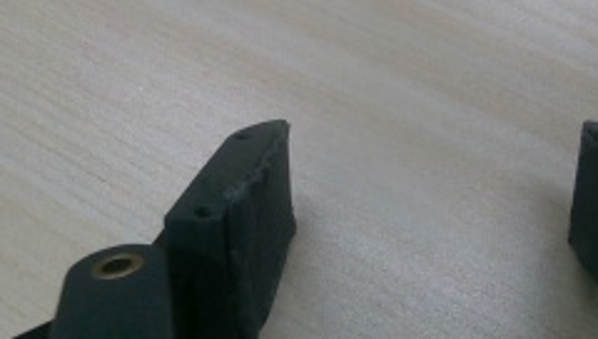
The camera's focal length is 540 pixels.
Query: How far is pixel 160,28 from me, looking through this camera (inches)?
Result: 5.5 inches
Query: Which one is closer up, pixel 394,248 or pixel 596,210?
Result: Pixel 596,210
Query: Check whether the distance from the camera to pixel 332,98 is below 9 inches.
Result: Yep
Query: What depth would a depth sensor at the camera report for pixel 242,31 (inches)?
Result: 5.3 inches
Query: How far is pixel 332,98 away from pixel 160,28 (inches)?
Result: 1.9 inches
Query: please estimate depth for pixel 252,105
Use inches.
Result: 4.9 inches
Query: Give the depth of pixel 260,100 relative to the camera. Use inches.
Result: 4.9 inches
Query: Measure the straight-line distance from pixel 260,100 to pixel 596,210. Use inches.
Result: 3.0 inches
